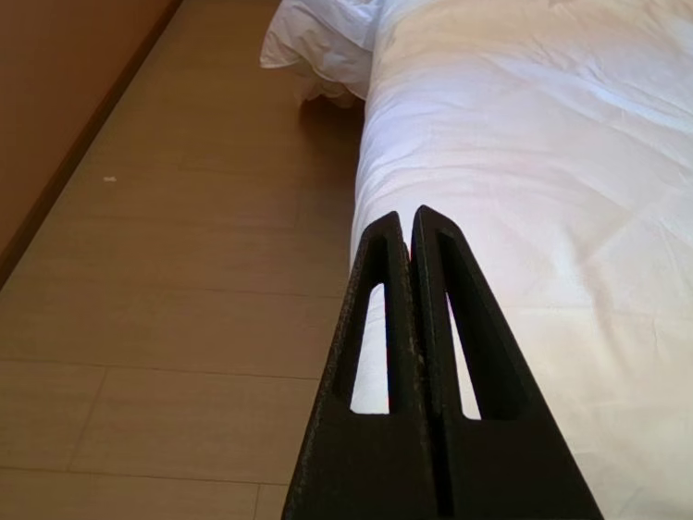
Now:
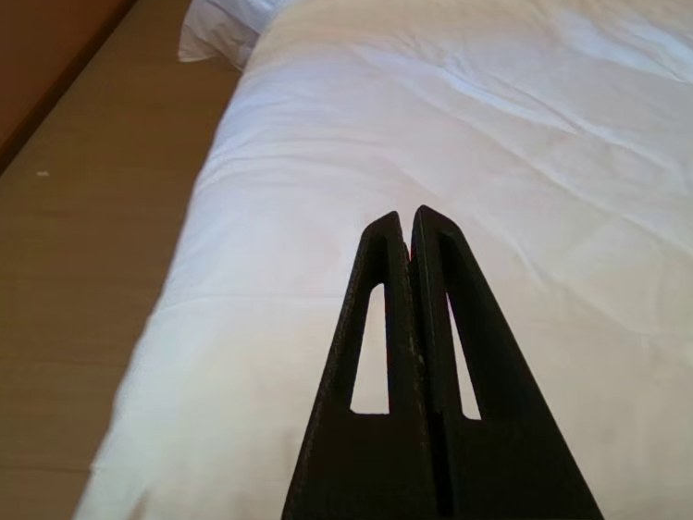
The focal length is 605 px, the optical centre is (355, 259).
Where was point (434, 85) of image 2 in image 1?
[580, 95]
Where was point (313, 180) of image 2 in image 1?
[497, 190]
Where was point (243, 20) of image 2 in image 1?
[336, 27]
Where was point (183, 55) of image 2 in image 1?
[265, 62]
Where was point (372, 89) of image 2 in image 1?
[522, 98]
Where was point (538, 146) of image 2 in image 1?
out of view
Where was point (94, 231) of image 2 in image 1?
[167, 237]
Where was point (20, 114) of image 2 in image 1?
[83, 119]
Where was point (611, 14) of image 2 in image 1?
out of view
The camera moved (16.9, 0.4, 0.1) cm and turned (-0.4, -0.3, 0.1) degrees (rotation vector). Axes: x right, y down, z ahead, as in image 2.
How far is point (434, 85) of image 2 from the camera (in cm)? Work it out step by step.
In image 1: (580, 95)
Lens distortion: small
Without the rotation = (580, 95) rotated by (0.4, 0.3, -0.1) degrees = (584, 90)
Parallax in x = 584 - 434 = 150 px
Pixels from centre = 584 - 355 = 229 px
Depth = (focal length * move right - pixels from centre * move ahead) / parallax = (605 * 16.9 - 229 * 0.1) / 150 = (10224.5 - 22.9) / 150 = 10201.6 / 150 = 68.0 cm
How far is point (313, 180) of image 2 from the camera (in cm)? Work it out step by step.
In image 1: (497, 190)
Lens distortion: small
Without the rotation = (497, 190) rotated by (0.4, 0.3, -0.1) degrees = (500, 185)
Parallax in x = 500 - 313 = 187 px
Pixels from centre = 500 - 355 = 145 px
Depth = (focal length * move right - pixels from centre * move ahead) / parallax = (605 * 16.9 - 145 * 0.1) / 187 = (10224.5 - 14.5) / 187 = 10210 / 187 = 54.6 cm
